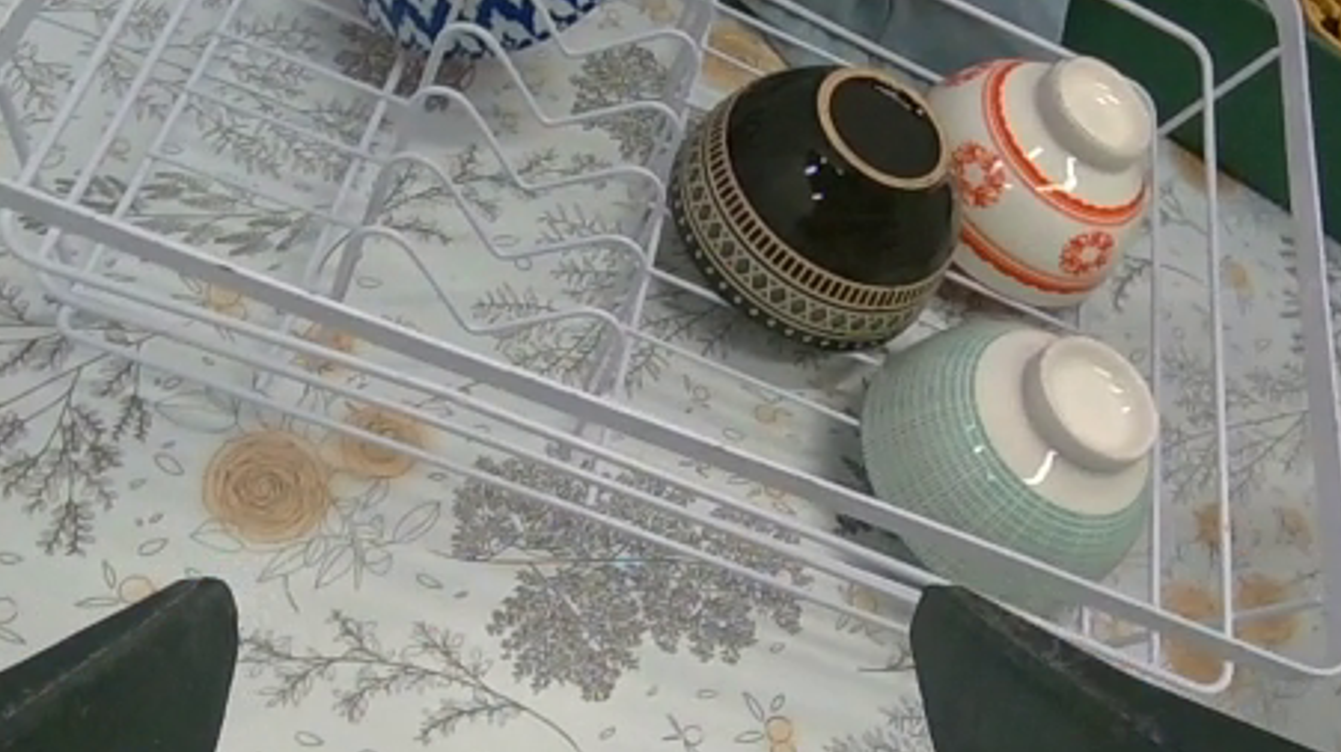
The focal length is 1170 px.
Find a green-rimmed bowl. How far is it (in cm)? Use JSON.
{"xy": [1006, 429], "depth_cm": 38.3}
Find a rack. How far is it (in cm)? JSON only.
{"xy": [331, 230], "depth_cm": 41.7}
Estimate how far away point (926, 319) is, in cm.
48.8
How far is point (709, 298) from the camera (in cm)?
45.6
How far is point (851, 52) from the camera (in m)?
0.52
